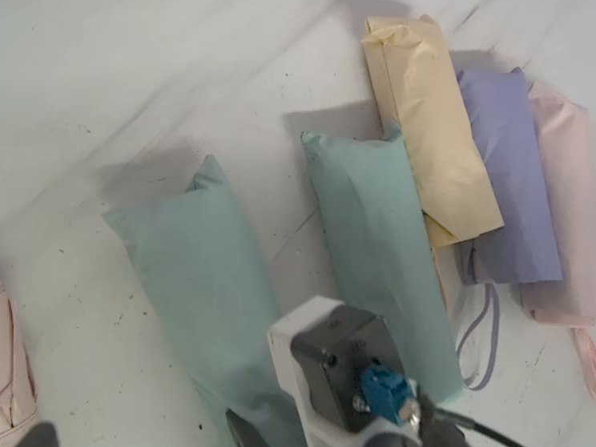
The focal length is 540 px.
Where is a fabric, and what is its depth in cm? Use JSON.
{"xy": [361, 174], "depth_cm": 35.8}
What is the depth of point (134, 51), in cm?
35.8
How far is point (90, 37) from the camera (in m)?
0.35
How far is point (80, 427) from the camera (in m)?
0.29
